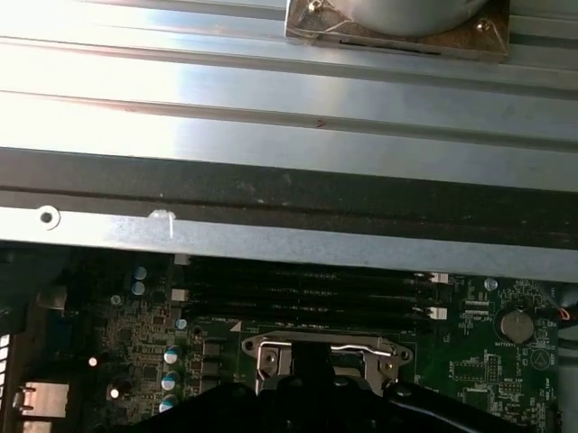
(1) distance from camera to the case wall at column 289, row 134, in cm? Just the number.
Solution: 25.4
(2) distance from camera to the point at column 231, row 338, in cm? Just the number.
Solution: 21.4
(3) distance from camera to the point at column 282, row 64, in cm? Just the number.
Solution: 25.7
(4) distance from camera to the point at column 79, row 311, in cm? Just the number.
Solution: 21.3
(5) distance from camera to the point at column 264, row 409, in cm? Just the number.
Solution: 9.9
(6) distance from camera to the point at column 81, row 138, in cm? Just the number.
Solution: 24.7
